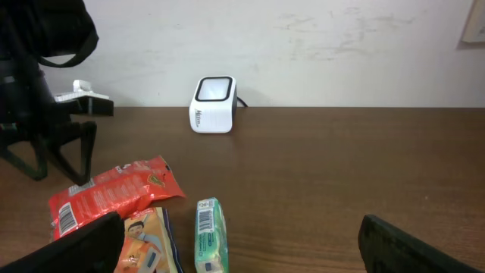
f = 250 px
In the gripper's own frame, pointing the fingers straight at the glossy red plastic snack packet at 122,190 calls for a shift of 158 mm to the left and 130 mm down.
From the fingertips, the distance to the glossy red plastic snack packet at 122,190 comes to 281 mm.
